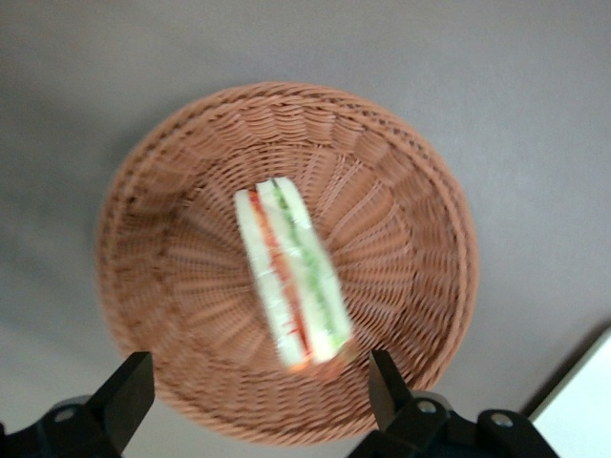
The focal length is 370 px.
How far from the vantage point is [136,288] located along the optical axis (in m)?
0.304

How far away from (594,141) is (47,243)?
1.571ft

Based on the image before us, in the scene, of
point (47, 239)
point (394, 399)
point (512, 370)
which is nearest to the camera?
point (394, 399)

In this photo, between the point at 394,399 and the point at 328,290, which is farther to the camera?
the point at 328,290

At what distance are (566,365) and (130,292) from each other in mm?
406

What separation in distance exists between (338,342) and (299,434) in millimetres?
153

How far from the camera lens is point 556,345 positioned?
350mm

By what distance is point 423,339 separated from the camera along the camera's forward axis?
1.015 feet

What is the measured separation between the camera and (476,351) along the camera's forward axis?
1.157ft

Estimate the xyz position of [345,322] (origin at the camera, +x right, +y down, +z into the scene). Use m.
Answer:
(0.022, 0.053, 0.219)

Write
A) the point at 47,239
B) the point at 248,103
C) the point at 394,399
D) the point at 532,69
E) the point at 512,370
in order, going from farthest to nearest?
the point at 512,370, the point at 47,239, the point at 532,69, the point at 248,103, the point at 394,399

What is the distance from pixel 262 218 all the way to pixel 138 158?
0.096 metres

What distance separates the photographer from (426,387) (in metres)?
0.300

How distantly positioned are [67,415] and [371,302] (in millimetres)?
255

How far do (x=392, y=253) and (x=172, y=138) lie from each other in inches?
7.67

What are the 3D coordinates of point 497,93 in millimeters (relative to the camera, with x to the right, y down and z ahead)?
(151, -111, 293)

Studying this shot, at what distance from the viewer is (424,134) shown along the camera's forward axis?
0.302m

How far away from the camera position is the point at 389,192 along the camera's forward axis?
1.000ft

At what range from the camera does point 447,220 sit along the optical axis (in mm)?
271

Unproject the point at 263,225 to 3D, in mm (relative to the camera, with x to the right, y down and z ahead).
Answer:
(-31, -6, 259)

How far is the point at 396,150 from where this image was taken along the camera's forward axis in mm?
262

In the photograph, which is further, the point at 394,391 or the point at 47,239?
the point at 47,239

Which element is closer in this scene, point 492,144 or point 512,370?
point 492,144
